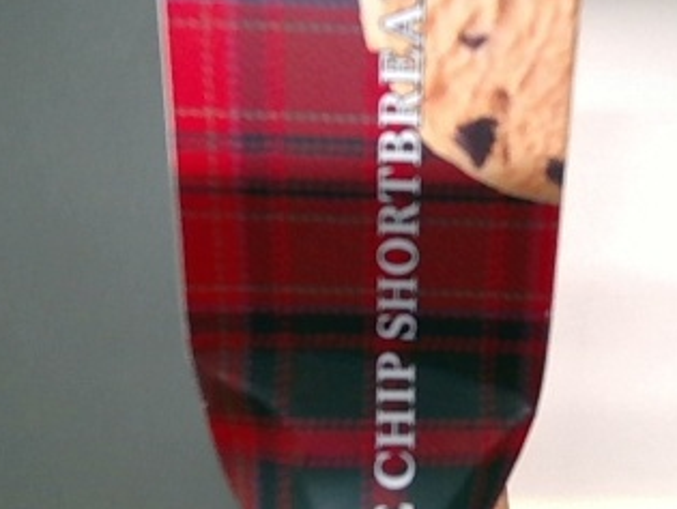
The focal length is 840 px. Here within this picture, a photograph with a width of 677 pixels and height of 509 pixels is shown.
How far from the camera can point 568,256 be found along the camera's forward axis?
0.995ft

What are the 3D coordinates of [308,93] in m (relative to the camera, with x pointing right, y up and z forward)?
(-0.003, 0.017, 0.088)

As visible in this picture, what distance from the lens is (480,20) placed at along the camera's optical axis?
8.4 cm

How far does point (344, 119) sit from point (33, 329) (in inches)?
11.60

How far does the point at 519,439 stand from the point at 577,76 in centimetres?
22.3

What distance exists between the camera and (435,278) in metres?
0.09

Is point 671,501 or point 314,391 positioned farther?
point 671,501

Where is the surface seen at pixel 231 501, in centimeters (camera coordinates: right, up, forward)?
(-4.2, -9.9, 35.0)

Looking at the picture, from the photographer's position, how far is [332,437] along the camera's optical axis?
0.318 ft

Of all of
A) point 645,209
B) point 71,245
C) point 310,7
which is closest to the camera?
point 310,7

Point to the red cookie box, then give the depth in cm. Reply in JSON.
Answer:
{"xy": [372, 245], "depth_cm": 9.2}

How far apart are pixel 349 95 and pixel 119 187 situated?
264 millimetres

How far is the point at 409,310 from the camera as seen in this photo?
93 millimetres

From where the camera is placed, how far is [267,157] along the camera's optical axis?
3.54 inches

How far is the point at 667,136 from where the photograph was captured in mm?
290

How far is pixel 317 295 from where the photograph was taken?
94mm

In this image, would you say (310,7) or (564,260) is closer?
(310,7)

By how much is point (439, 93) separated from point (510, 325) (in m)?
0.03
